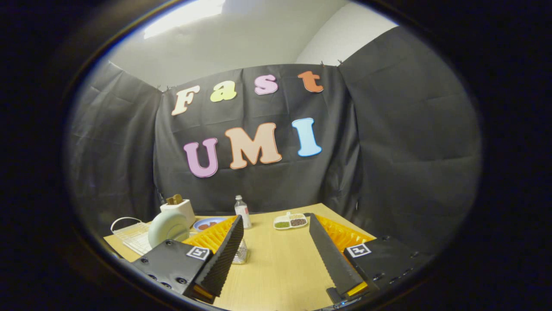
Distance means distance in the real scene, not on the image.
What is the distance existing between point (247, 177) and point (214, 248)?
0.945 m

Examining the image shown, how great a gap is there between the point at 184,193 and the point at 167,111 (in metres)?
0.925

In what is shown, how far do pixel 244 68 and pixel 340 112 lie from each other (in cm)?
105.9

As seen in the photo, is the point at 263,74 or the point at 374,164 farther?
the point at 263,74

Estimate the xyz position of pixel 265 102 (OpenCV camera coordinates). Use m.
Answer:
(-0.120, -0.548, 1.052)

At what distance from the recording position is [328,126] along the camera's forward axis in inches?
39.95

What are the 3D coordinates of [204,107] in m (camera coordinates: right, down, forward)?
(-0.661, -0.539, 1.026)

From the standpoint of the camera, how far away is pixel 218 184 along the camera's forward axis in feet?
3.265

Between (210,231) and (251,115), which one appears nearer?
(210,231)

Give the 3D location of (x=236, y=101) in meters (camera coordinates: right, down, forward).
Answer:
(-0.361, -0.572, 1.044)

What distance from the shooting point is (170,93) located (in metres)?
1.008

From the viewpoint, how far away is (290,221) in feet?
2.082

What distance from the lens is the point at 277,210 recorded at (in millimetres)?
969

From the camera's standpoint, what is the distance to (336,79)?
41.39 inches

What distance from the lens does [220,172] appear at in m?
1.000

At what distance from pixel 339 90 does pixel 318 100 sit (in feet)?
0.794

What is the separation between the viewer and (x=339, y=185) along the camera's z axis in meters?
0.942

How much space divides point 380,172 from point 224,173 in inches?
44.43

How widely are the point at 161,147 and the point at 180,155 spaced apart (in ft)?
0.837

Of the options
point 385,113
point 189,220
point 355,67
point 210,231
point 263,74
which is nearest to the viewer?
point 210,231

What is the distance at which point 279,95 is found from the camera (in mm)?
1063

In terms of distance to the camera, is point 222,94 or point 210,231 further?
point 222,94

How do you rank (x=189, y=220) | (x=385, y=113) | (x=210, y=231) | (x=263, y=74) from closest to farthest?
(x=210, y=231), (x=189, y=220), (x=385, y=113), (x=263, y=74)
